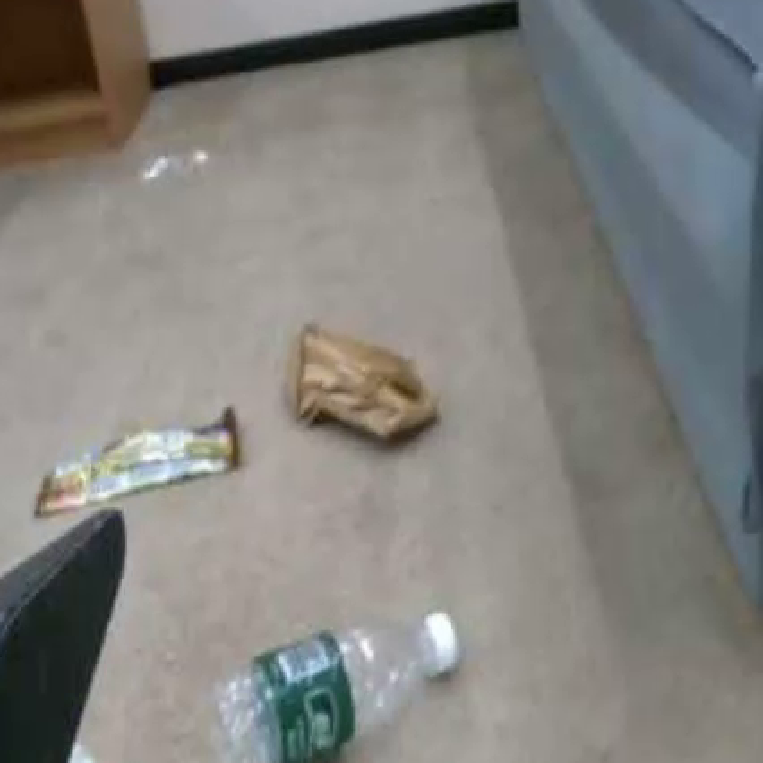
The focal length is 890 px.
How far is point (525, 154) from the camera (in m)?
1.38
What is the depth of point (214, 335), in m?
1.09
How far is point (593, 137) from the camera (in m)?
0.97
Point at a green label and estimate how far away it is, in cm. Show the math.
Location: (310, 695)
Edge pixels: (273, 713), (350, 693)
Apparent size = sqrt((350 - 273)^2 + (713 - 693)^2) = 80 px
Real size ≈ 5.1 cm
Depth = focal length * real size / apparent size = 890 * 5.1 / 80 = 56.7 cm
